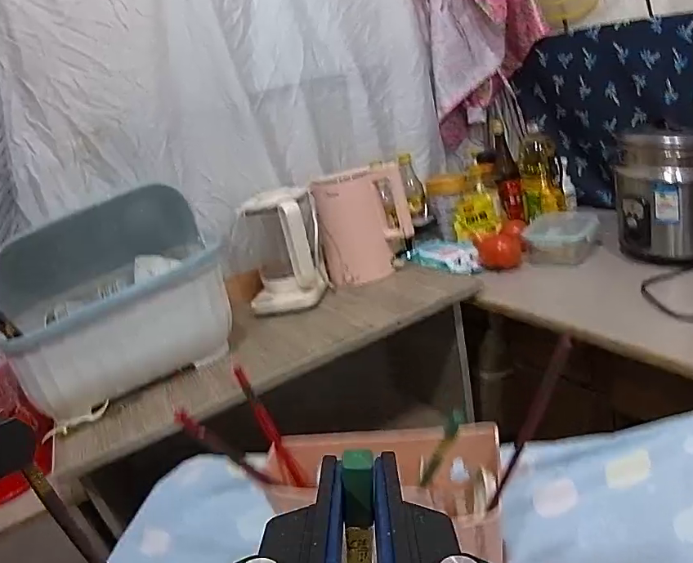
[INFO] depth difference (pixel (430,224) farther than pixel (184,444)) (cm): 48.8
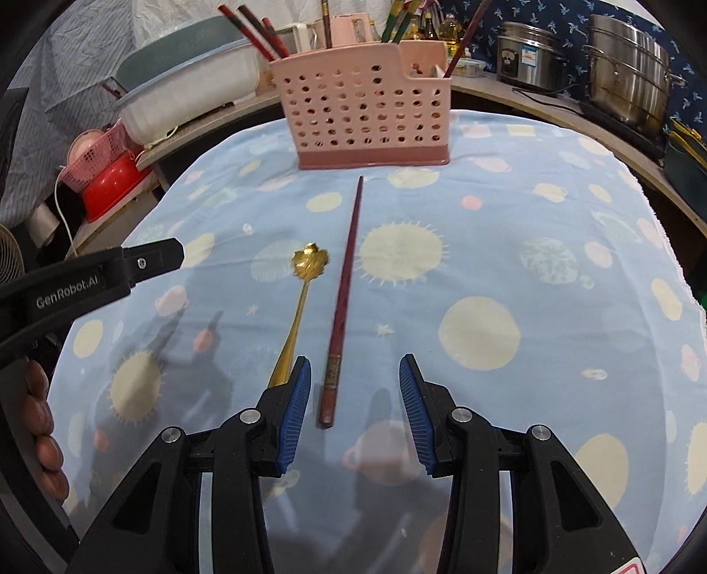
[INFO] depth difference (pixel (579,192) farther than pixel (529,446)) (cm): 14.8
